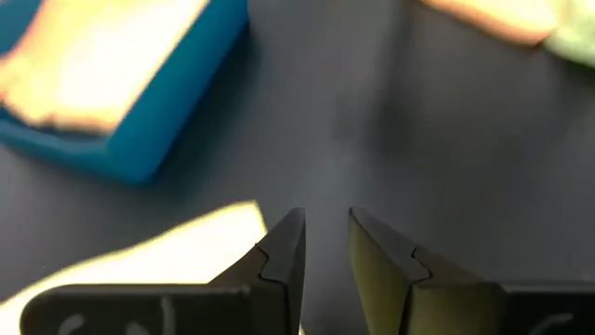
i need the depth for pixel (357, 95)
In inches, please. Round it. 11 inches.
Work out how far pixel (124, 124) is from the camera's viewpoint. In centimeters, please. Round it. 20 centimeters.
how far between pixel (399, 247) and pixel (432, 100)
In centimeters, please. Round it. 24 centimeters.
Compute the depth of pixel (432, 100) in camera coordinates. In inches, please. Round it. 11 inches.
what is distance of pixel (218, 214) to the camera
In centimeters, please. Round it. 23 centimeters.
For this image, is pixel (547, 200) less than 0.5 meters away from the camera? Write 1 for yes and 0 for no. 1
